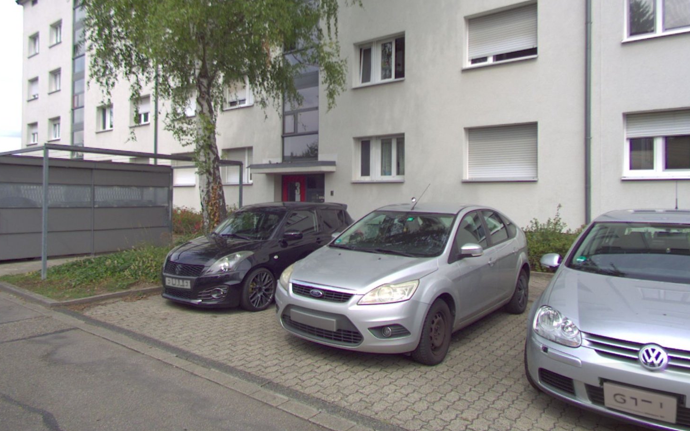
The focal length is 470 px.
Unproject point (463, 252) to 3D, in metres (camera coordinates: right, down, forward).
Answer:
(1.22, 0.37, 5.05)

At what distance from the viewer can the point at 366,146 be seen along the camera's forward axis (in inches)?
565

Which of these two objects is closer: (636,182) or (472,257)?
(472,257)

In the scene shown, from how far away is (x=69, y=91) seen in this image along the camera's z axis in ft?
82.2

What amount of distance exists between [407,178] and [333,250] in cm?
792

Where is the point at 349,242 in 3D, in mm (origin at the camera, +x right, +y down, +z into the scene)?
(38, 324, 5833)

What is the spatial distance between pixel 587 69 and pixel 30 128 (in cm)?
3177

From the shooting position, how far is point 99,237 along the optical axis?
1127 centimetres

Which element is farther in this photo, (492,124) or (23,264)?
(492,124)

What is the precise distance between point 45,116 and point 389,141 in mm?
23723

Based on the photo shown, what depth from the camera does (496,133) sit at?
11.8 m

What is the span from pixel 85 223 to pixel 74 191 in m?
0.81

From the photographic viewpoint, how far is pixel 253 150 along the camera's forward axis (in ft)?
53.7

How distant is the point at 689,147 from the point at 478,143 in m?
4.15

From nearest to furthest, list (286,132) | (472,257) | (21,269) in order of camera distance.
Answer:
(472,257) → (21,269) → (286,132)

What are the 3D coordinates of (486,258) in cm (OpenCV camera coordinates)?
(152, 45, 528)

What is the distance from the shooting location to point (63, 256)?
1064 cm

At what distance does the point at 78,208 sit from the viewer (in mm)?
10891

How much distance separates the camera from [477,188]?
1177cm

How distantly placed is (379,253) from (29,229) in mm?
8911

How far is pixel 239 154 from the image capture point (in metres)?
17.2

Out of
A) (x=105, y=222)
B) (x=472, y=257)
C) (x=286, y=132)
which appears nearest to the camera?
(x=472, y=257)

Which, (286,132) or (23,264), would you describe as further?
(286,132)
